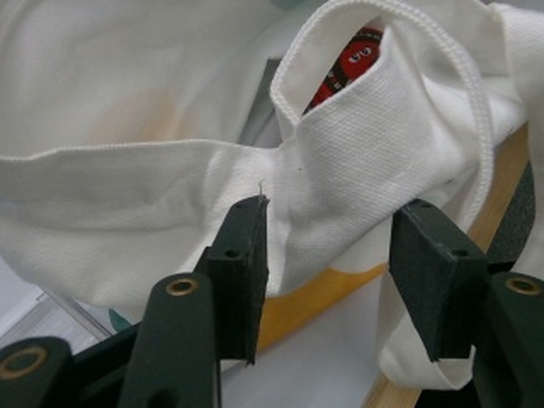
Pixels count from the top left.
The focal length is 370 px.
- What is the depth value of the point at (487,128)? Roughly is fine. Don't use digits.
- Ninety-six millimetres.
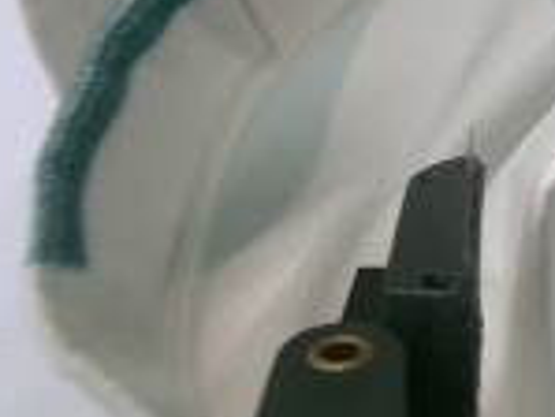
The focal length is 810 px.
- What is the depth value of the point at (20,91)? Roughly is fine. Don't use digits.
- Two hundred fifty-nine millimetres.
